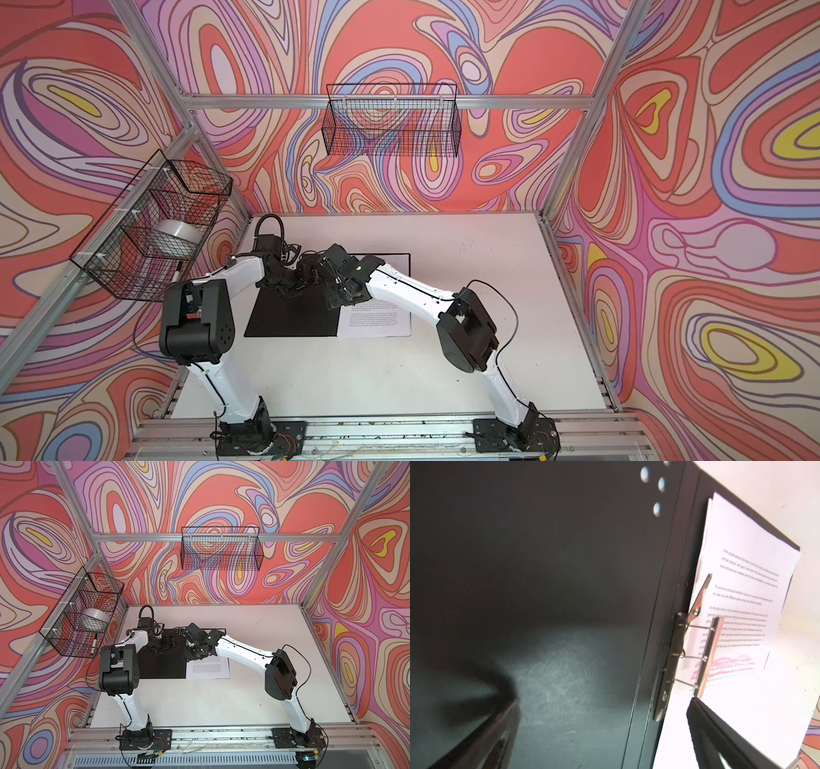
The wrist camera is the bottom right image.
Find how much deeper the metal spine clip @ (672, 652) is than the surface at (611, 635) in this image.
39 millimetres
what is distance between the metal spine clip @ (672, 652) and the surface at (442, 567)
169 millimetres
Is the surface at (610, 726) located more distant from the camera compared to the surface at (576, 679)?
yes
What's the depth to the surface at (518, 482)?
78 millimetres
